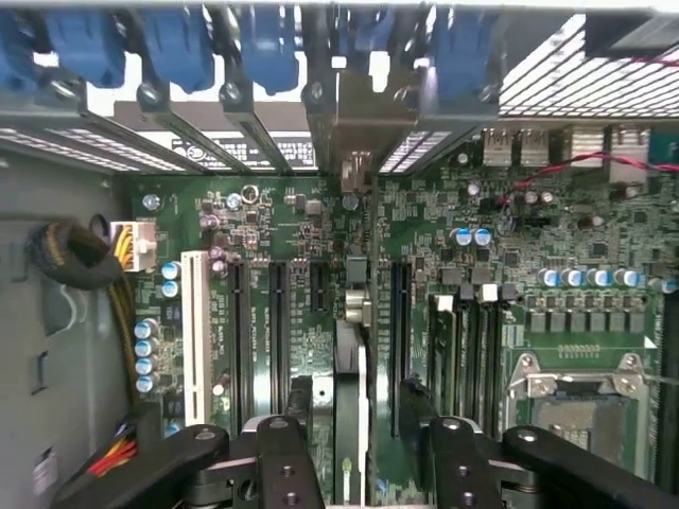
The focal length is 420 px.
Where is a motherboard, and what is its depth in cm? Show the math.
Position in the image: (493, 283)
Edge pixels: (136, 349), (666, 294)
Span in the image = sqrt((666 - 136)**2 + (349 - 294)**2) = 533 px
Real span ~ 27.4 cm
Distance from the camera = focal length * real span / span in the image = 420 * 27.4 / 533 = 21.6 cm
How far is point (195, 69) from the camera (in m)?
0.091
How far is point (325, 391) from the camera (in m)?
0.213
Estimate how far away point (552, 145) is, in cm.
19.7
